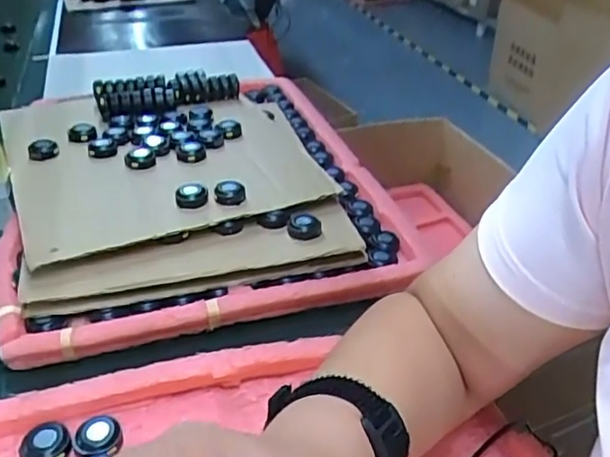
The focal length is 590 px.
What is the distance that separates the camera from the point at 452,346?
14.79 inches

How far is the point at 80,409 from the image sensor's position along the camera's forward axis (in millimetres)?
408

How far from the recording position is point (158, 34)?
124.2 cm

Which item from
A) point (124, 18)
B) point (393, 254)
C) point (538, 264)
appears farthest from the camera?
point (124, 18)

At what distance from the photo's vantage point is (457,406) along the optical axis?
0.384 metres

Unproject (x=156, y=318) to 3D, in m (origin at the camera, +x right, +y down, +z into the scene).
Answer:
(-0.120, 0.074, 0.482)

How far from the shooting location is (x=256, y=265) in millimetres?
519

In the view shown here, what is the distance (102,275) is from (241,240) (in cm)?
12.7

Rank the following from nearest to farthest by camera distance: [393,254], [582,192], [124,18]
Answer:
[582,192] → [393,254] → [124,18]

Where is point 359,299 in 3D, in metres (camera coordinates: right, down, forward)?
(0.049, 0.064, 0.537)

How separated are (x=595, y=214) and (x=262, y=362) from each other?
0.261 metres

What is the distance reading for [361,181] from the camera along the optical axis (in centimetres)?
68.8

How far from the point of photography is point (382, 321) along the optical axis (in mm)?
382

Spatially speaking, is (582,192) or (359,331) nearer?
(582,192)

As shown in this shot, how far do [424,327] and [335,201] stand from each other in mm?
256

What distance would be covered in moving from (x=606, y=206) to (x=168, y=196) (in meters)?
0.422

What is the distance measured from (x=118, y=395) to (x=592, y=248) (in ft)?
1.044

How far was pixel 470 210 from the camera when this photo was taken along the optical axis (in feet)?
3.863

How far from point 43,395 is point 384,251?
12.73 inches

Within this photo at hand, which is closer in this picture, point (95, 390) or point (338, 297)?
point (95, 390)

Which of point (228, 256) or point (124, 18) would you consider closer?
point (228, 256)

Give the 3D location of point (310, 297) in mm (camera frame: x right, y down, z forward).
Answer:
(5, 60, 519)

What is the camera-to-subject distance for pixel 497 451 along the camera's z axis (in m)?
0.399
